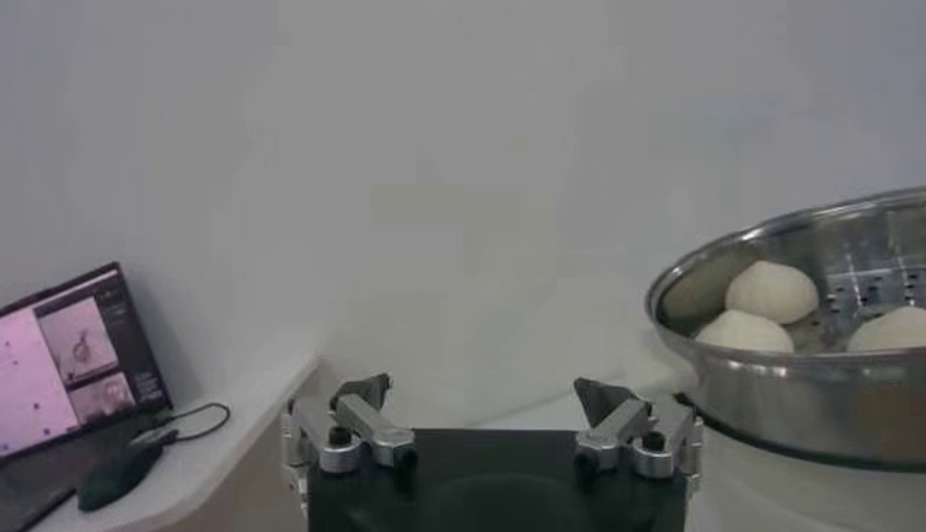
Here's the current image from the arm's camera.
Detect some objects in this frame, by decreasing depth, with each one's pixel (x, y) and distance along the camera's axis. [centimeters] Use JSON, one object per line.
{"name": "black laptop", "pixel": [80, 378], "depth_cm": 75.5}
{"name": "black computer mouse", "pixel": [117, 476], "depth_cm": 50.8}
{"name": "white steamed bun", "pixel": [782, 294], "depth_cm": 43.9}
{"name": "metal steamer pot", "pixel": [865, 258], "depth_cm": 43.9}
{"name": "white steamed bun", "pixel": [734, 328], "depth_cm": 37.8}

